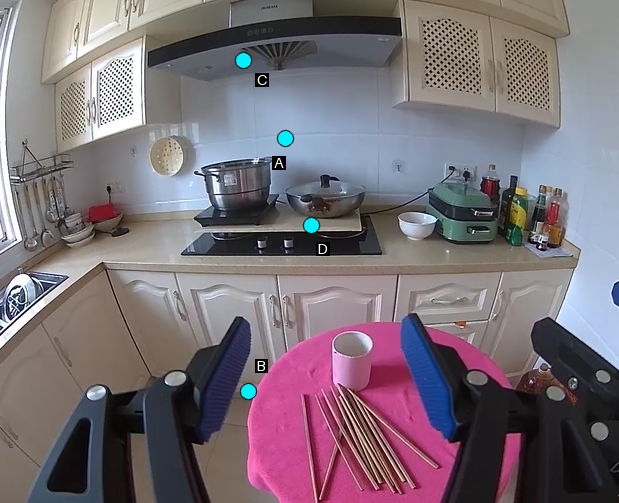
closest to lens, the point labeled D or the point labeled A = point labeled D
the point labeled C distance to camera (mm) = 1004
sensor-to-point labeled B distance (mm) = 1274
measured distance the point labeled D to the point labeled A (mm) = 549
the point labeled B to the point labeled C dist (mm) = 1502
